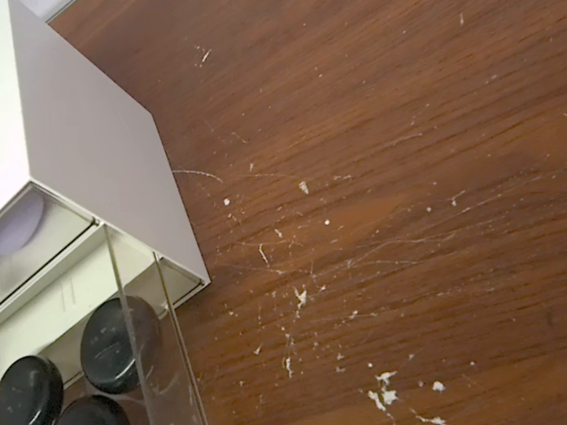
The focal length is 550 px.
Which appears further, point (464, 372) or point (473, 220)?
point (473, 220)

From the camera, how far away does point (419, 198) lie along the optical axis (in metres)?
0.313

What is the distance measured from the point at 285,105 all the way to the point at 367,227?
0.111 meters

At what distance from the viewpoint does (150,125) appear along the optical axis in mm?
438

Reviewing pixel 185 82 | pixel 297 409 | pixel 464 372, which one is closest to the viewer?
pixel 464 372

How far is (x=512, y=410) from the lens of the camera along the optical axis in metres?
0.252

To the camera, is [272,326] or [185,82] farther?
[185,82]

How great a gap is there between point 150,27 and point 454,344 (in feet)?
1.266

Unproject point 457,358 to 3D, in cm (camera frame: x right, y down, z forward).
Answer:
(7.9, 6.5, 27.1)

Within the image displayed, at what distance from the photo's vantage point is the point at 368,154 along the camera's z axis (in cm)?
33.9

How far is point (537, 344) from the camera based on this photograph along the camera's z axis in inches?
10.20

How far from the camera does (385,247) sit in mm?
310

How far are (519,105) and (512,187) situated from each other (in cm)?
4.4

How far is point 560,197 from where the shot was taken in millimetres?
281

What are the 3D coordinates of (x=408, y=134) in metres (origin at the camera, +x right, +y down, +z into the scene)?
(0.069, -0.041, 0.333)

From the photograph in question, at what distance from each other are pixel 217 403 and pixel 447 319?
0.135 m

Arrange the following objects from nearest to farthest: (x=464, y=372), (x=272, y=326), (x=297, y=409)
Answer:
(x=464, y=372)
(x=297, y=409)
(x=272, y=326)

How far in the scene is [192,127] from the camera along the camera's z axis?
16.65 inches

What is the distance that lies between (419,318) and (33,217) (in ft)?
0.654

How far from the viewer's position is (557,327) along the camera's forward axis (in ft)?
0.848

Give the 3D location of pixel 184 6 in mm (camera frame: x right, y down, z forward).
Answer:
(-92, -173, 495)

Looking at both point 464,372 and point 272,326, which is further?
point 272,326

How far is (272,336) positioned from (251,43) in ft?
0.722
